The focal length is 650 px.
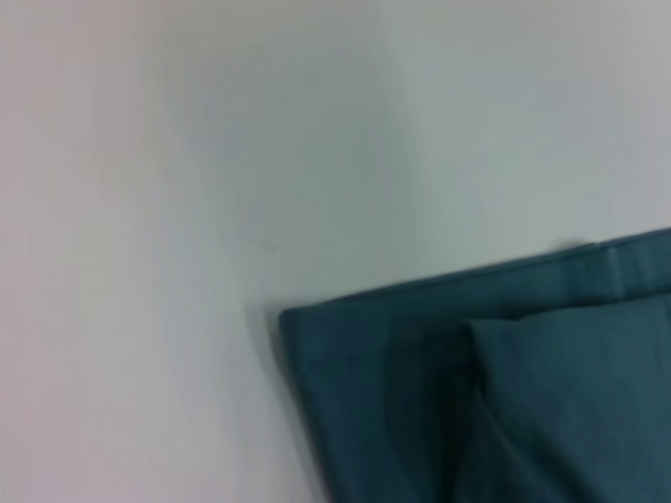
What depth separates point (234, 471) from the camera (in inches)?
7.69

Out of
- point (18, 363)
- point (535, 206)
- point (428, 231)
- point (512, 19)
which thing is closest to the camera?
point (18, 363)

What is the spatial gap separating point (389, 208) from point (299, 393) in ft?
0.290

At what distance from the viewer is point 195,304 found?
20.7 cm

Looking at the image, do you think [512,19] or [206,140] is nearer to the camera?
[206,140]

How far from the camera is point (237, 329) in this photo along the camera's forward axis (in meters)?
0.211

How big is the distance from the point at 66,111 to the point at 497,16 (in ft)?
0.795

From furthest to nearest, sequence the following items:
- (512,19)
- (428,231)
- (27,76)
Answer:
(512,19), (428,231), (27,76)

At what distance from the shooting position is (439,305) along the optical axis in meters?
0.255

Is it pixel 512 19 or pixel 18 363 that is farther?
pixel 512 19

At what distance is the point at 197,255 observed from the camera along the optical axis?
21.3 cm

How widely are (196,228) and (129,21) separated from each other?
8.0cm

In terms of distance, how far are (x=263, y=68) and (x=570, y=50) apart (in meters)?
0.214

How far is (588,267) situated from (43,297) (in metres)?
0.245

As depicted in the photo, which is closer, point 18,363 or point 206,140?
point 18,363

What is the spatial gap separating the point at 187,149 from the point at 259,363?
0.078m

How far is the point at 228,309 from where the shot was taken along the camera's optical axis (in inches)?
8.34

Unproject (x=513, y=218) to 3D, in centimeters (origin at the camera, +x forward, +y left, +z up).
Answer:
(30.2, -8.2, 1.5)

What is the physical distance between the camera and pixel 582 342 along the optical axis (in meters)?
0.270

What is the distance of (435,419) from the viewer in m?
0.232

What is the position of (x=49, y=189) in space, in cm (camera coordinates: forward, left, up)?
(19.6, 8.6, 1.9)

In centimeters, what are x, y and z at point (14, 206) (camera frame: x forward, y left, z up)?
(18.9, 9.3, 1.3)

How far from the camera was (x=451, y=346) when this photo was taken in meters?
0.247
